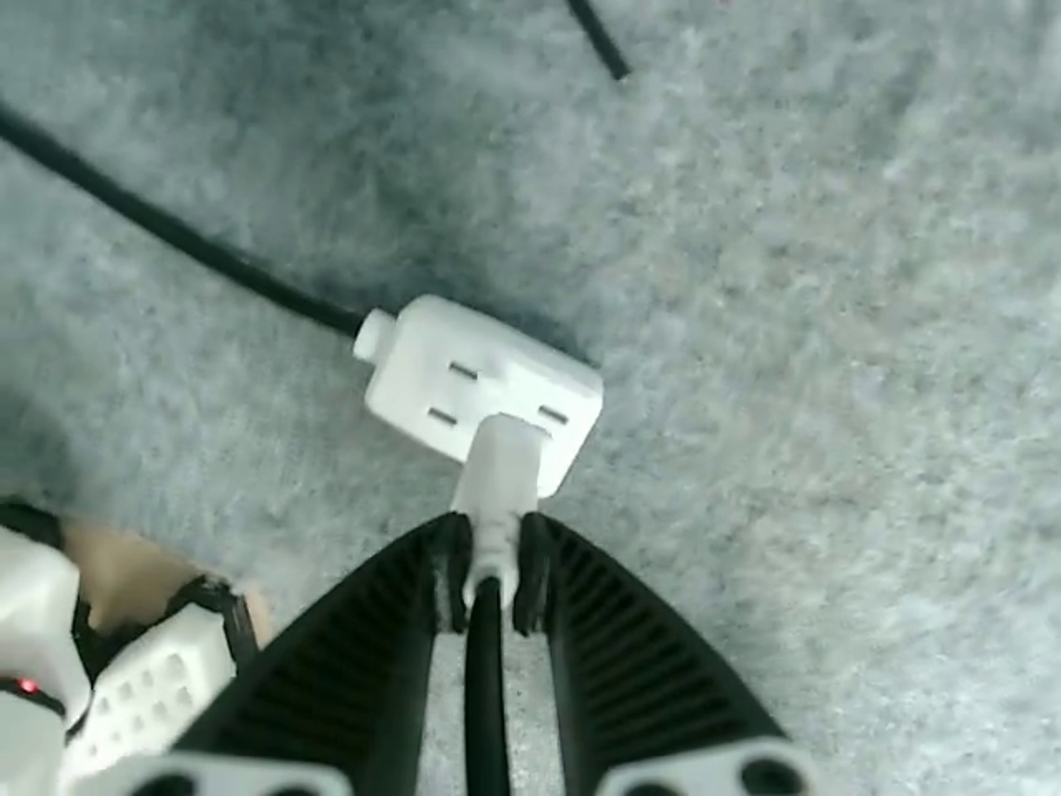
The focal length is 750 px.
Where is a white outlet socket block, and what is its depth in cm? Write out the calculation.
Position in the image: (455, 368)
Edges: (359, 332), (582, 443)
Size in pixels = √((582 − 359)² + (443 − 332)²) = 249 px
Actual size ≈ 5.7 cm
Depth = focal length × actual size / size in pixels = 750 × 5.7 / 249 = 17.2 cm
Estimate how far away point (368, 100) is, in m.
0.162
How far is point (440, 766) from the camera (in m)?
0.219
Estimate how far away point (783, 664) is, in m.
0.201
